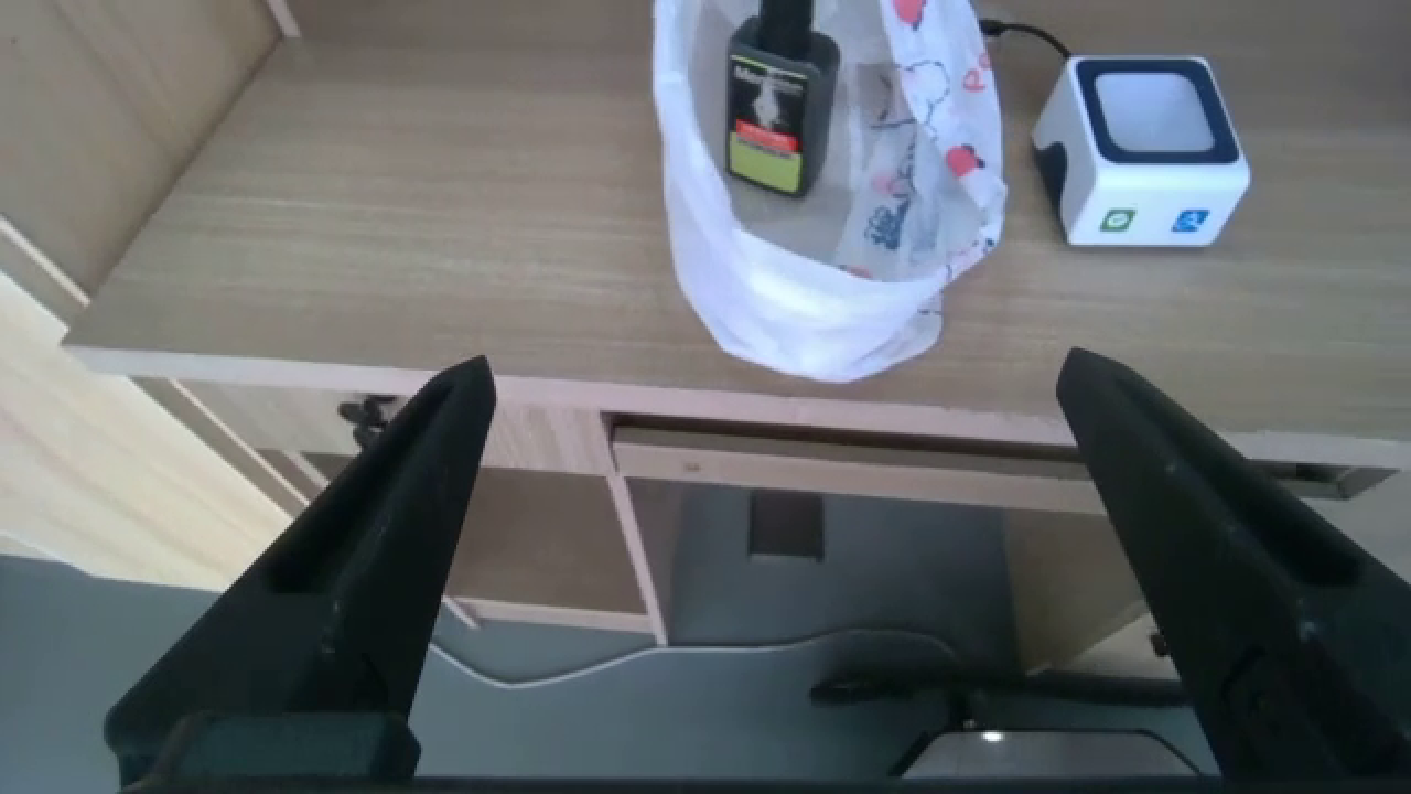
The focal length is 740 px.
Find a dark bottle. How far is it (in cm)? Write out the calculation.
Location: (781, 54)
Edges: (729, 96), (833, 98)
Span in the image = sqrt((833 - 729)^2 + (98 - 96)^2) = 104 px
True span ≈ 6.1 cm
Depth = focal length * true span / span in the image = 740 * 6.1 / 104 = 43.4 cm
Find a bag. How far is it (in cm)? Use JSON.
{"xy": [816, 274], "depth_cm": 32.9}
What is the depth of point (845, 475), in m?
0.502
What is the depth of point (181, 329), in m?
0.435
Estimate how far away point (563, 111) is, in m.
0.543
